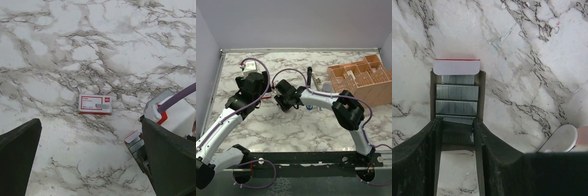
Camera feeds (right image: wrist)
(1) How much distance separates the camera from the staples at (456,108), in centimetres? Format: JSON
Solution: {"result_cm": 14.4}
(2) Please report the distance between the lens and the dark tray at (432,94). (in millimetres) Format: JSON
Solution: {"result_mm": 144}
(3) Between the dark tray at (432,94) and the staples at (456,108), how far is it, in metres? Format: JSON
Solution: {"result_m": 0.024}
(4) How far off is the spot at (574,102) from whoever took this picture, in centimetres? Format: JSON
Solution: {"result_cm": 16.0}
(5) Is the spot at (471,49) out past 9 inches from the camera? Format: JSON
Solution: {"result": false}
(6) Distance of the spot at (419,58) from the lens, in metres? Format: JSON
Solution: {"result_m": 0.138}
